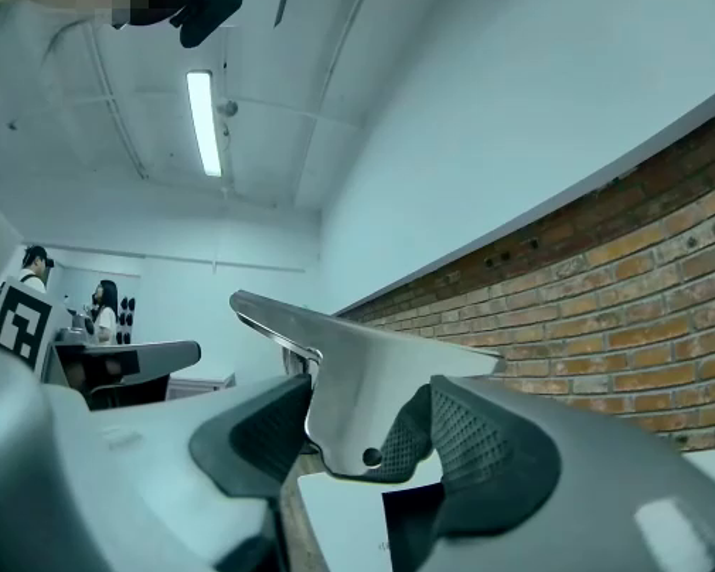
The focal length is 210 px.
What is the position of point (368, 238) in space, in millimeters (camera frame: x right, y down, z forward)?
(86, -365, 1615)

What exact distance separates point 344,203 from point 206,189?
2.48m

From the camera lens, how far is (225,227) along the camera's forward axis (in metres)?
2.94

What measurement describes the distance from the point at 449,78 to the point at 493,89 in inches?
14.54

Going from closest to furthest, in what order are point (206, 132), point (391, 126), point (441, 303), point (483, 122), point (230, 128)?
point (483, 122), point (441, 303), point (391, 126), point (206, 132), point (230, 128)

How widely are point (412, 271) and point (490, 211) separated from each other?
50.5 centimetres

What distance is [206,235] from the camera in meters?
2.80

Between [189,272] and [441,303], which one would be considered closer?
[441,303]

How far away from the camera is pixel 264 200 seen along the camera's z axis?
3212 millimetres

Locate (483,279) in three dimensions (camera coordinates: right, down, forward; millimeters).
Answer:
(529, -22, 816)

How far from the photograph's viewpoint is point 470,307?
874 millimetres

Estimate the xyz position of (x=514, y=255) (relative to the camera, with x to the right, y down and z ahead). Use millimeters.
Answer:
(587, -108, 681)

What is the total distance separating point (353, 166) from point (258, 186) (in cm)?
165.8

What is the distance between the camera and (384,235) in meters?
1.39

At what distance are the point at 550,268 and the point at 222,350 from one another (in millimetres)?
3310

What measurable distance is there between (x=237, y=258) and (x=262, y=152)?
152.3 cm

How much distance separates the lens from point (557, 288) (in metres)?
0.53

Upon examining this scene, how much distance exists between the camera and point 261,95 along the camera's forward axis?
61.54 inches

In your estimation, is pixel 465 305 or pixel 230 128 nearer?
pixel 465 305

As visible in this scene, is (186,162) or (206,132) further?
(186,162)

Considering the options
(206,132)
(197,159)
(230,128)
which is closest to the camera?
(206,132)

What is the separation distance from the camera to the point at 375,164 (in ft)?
5.12

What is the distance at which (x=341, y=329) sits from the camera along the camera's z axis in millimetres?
107
